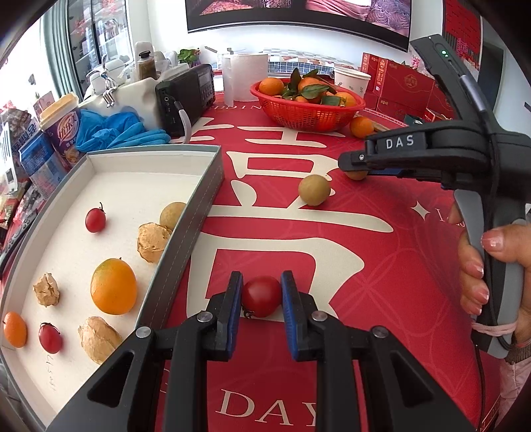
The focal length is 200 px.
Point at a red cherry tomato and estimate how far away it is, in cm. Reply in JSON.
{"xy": [261, 297], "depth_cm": 10.3}
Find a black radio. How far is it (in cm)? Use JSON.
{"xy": [186, 96], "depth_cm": 22.7}
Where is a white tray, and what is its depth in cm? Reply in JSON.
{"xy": [212, 173], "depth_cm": 15.4}
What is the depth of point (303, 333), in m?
0.069
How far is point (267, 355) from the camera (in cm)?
9.9
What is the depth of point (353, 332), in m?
0.070
